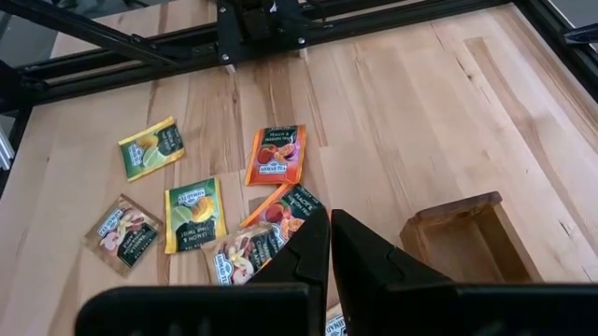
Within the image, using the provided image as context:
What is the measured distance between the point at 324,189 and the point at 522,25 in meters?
0.359

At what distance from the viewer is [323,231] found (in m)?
0.084

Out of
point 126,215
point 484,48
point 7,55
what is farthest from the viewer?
point 7,55

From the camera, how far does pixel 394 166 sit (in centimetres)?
33.4

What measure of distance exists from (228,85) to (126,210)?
0.206m

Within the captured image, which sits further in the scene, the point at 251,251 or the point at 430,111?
the point at 430,111

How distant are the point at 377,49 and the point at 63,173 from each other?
1.469 feet

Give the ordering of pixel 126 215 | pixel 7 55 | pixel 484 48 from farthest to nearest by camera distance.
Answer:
1. pixel 7 55
2. pixel 484 48
3. pixel 126 215

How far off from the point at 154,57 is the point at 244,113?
0.151 meters

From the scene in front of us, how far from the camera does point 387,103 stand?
37.4cm

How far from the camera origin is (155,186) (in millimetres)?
357

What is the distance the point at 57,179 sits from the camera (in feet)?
1.241

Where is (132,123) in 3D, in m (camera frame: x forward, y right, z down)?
(0.408, -0.234, -0.060)

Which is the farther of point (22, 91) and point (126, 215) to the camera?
point (22, 91)

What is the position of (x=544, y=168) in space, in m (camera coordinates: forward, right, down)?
(0.312, 0.250, 0.000)

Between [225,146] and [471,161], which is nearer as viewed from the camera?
[471,161]

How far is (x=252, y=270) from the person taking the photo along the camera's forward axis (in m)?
0.293

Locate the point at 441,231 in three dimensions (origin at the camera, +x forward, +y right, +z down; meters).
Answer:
(0.289, 0.131, 0.060)

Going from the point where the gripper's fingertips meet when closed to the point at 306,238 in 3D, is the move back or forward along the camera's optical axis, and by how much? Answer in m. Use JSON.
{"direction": "back", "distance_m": 0.030}

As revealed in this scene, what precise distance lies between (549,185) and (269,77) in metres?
0.349

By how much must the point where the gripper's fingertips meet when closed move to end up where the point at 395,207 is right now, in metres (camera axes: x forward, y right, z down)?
(0.203, 0.084, 0.022)

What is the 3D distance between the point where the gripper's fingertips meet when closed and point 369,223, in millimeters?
209

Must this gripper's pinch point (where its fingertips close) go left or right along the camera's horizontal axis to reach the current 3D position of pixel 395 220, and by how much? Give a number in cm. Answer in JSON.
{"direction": "right", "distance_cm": 8.2}

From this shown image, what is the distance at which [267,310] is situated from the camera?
0.034m

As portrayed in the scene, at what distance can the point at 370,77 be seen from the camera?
1.301 ft

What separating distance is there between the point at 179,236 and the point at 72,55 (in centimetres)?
36.2

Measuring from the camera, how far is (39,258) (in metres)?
0.331
